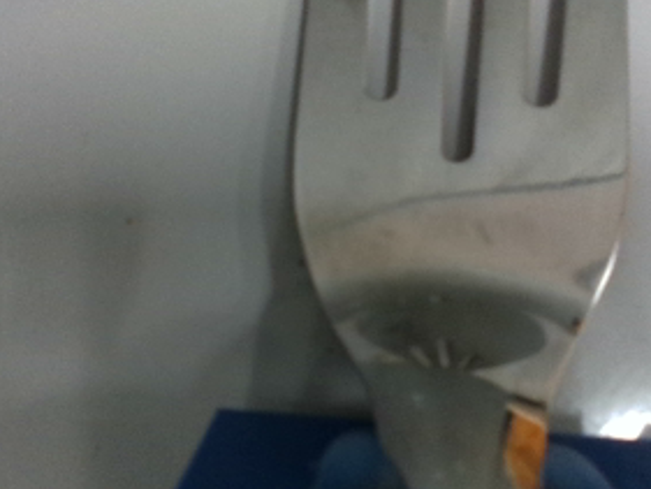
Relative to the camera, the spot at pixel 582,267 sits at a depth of 8.6 centimeters.
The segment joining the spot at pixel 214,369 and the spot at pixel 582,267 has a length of 4.8 centimeters.
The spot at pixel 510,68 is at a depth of 9.3 centimeters.
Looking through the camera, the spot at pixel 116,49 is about 10.1 centimeters away.
